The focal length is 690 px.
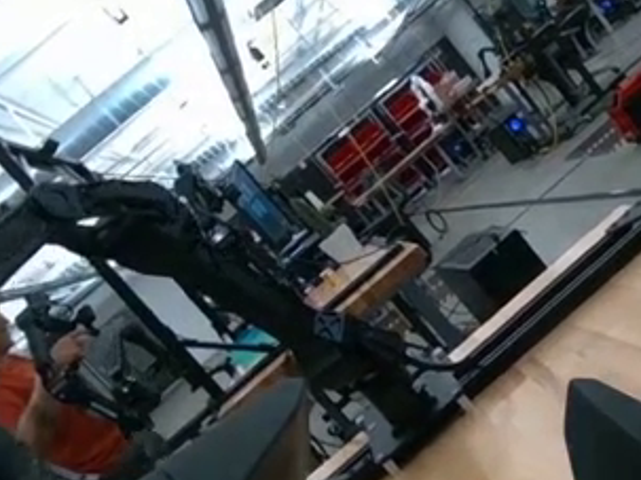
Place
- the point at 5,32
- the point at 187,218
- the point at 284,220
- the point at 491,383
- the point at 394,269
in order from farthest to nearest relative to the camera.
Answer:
1. the point at 284,220
2. the point at 5,32
3. the point at 394,269
4. the point at 491,383
5. the point at 187,218

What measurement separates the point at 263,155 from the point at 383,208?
99.4 cm

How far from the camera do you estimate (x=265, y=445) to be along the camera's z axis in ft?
0.257

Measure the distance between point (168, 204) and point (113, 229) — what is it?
0.055 metres

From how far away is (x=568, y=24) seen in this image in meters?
5.154

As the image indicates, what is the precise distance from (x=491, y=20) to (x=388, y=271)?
3.933m

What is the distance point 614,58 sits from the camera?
5.041m

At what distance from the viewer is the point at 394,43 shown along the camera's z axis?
5.261 meters

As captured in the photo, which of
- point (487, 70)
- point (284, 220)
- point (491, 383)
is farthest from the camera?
point (487, 70)

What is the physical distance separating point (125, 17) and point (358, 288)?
3484mm

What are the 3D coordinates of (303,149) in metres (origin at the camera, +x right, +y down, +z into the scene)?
(-0.111, -0.685, 5.296)

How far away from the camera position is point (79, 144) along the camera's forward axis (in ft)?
17.194

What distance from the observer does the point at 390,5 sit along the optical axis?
5240mm

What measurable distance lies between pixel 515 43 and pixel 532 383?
4.975 metres

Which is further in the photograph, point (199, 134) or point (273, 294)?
point (199, 134)

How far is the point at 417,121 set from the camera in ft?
17.148

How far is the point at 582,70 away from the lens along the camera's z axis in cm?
511.9

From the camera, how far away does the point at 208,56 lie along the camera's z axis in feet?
17.031

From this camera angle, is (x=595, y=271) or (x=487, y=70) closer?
(x=595, y=271)

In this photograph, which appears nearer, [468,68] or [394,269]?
[394,269]

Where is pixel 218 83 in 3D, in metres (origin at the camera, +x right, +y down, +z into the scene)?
(-0.730, -1.149, 5.231)

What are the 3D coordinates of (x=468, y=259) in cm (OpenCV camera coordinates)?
(59.7, 7.7, 270.1)

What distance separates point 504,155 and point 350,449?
183.53 inches
